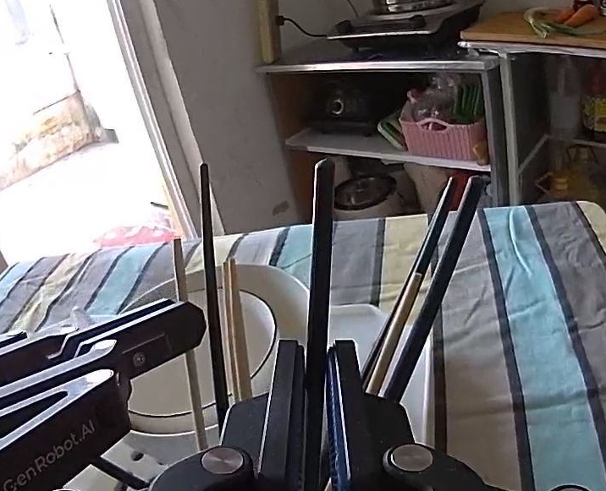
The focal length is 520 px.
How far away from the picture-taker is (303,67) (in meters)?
1.380

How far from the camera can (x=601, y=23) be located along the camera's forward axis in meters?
1.021

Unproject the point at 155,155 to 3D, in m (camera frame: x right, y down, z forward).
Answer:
(-0.442, -0.266, 1.501)

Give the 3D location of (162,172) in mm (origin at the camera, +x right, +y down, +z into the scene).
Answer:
(-429, -219, 1537)

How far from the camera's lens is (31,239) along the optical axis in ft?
8.298

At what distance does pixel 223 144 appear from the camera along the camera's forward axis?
4.889 ft

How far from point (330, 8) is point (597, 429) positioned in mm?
1650

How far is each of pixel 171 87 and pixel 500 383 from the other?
126.0 centimetres

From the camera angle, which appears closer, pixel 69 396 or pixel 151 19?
pixel 69 396

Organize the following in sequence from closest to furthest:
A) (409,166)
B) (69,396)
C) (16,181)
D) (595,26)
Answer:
(69,396) → (595,26) → (409,166) → (16,181)

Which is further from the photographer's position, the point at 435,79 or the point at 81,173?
the point at 81,173

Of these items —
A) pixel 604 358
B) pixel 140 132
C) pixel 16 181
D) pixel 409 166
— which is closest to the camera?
pixel 604 358

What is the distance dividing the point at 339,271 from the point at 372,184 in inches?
48.32

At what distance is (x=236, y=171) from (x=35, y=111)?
2.120 metres

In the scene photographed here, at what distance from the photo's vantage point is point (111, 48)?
1.388 meters

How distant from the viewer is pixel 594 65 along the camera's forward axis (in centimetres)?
117.4

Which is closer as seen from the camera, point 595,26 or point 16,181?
point 595,26

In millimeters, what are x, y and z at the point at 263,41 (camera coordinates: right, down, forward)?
(-118, -602, 1461)

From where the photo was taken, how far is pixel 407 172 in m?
1.693

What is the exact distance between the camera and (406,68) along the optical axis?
1184 millimetres

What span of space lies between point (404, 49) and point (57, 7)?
2.482 metres

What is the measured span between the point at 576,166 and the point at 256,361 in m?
1.366

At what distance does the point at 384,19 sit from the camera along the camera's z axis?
49.48 inches
